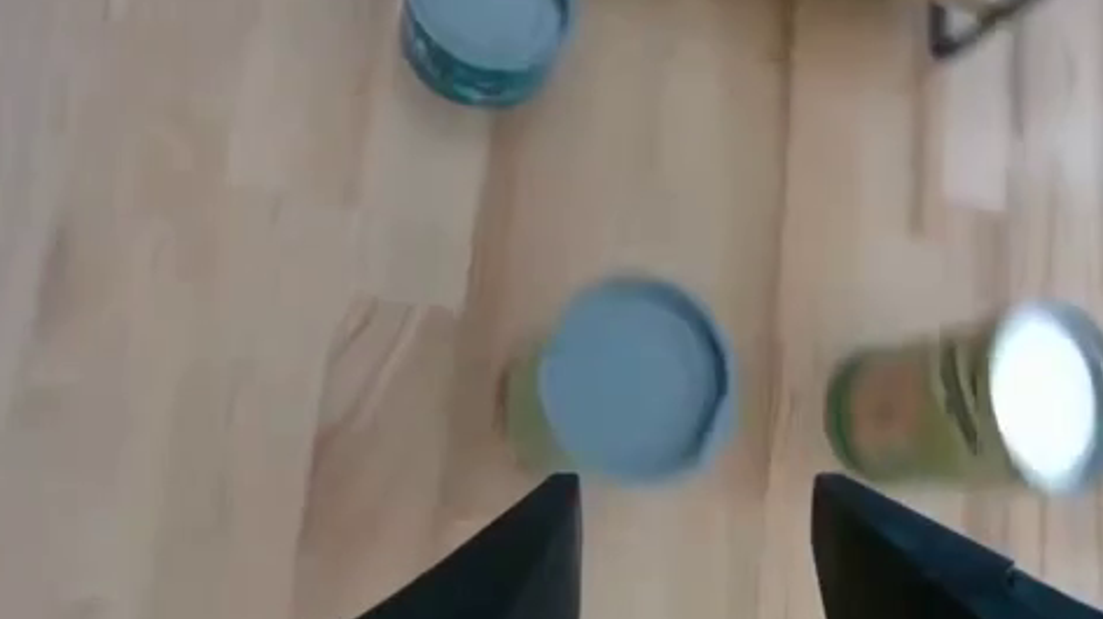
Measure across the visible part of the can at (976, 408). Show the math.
True size ~ 6.0 cm
Edge pixels: (976, 323), (976, 484)
Size in pixels = 484 - 323 = 161 px
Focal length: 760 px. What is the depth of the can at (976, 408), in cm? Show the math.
Distance = focal length * true size / size in pixels = 760 * 6.0 / 161 = 28.3 cm
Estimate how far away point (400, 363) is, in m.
0.287
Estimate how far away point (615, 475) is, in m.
0.225
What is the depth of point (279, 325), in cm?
27.4
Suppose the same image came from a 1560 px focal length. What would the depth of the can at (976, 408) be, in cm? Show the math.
Distance = focal length * true size / size in pixels = 1560 * 6.0 / 161 = 58.1 cm
